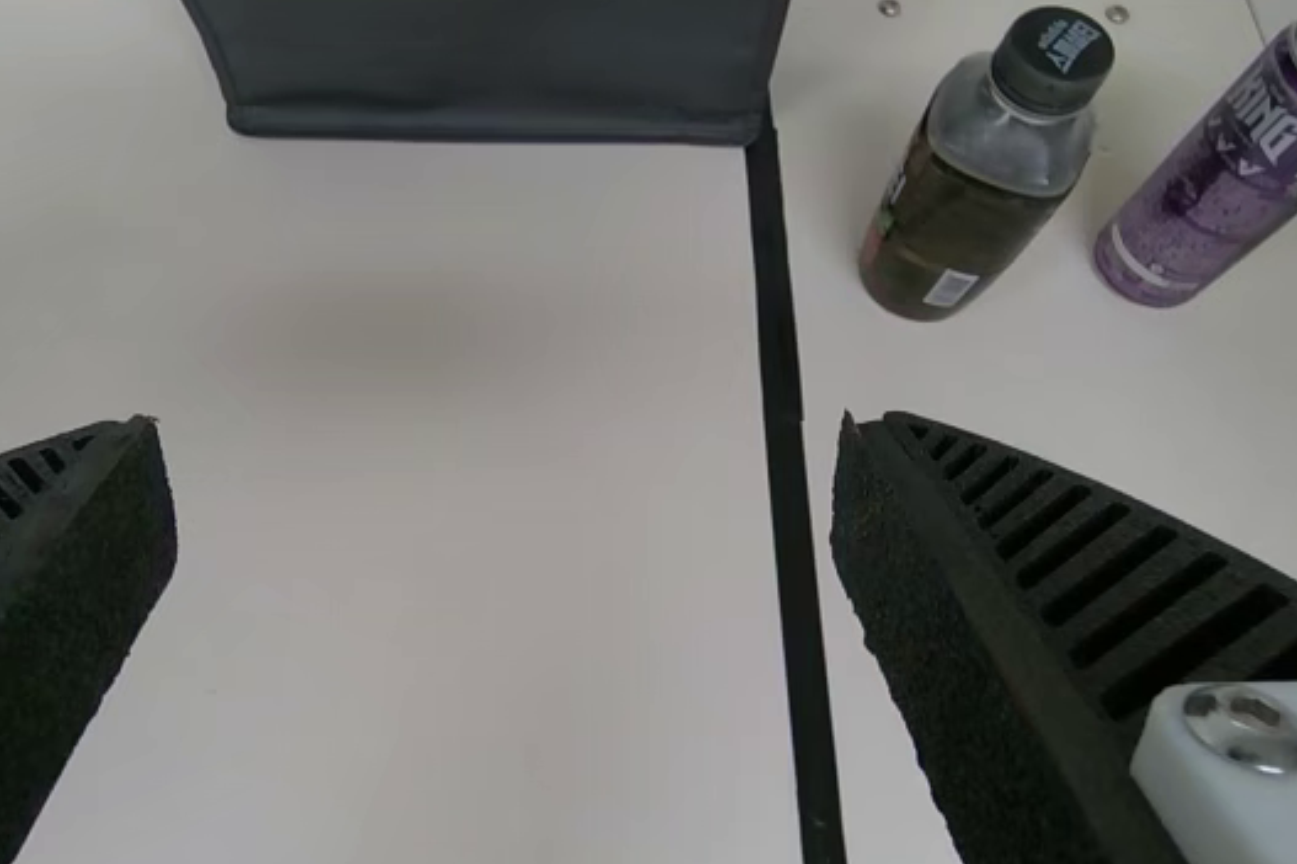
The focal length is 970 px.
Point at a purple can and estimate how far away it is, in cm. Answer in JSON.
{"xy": [1278, 136], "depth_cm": 38.9}
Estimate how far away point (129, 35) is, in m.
0.573
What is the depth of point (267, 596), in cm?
43.2
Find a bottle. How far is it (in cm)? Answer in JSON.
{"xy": [1000, 146], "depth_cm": 38.3}
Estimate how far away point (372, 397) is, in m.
0.474
